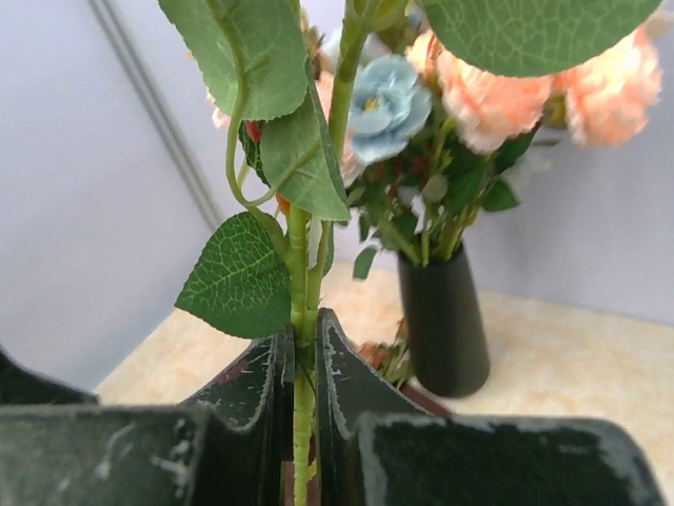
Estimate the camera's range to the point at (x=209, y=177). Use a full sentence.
By my estimate, the point at (x=209, y=177) is 92.8 cm from the camera.
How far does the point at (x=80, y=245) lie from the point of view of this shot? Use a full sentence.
From where the picture was taken, the point at (x=80, y=245) is about 77.6 cm away.
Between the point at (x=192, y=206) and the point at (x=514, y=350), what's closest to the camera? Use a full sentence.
For the point at (x=192, y=206) versus the point at (x=514, y=350), closer to the camera is the point at (x=514, y=350).
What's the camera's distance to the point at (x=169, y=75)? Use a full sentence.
The point at (x=169, y=75) appears at a camera distance of 78.7 cm.
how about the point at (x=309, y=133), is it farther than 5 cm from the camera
Yes.
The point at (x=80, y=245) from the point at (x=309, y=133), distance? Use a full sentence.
The segment joining the point at (x=80, y=245) and the point at (x=309, y=133) has a length of 81.5 cm.
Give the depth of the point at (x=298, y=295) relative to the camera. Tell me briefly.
The point at (x=298, y=295) is at a depth of 11.9 cm.
